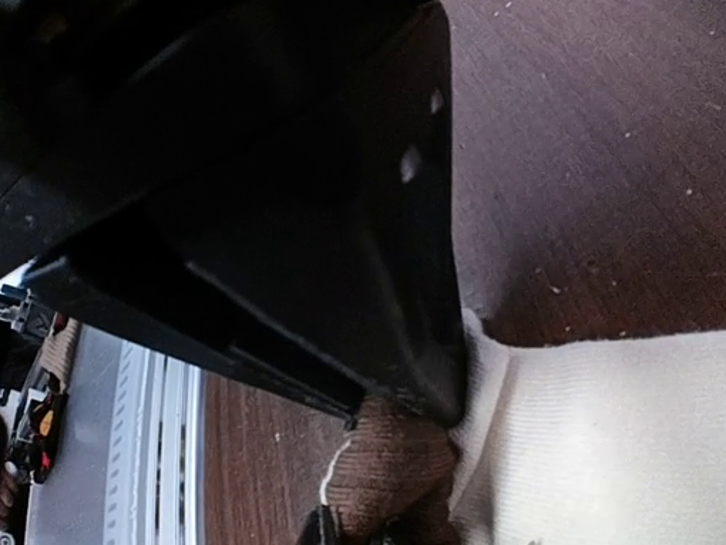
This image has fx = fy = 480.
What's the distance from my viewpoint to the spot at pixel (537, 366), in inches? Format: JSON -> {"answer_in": 3.6}
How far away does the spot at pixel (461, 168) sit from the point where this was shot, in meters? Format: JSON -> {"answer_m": 0.134}
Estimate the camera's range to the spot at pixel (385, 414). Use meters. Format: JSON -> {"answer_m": 0.087}
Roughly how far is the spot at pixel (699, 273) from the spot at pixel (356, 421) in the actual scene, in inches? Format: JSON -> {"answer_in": 2.8}
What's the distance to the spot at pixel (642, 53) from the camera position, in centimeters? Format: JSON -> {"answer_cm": 9.8}
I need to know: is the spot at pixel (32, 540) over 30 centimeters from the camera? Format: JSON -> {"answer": true}
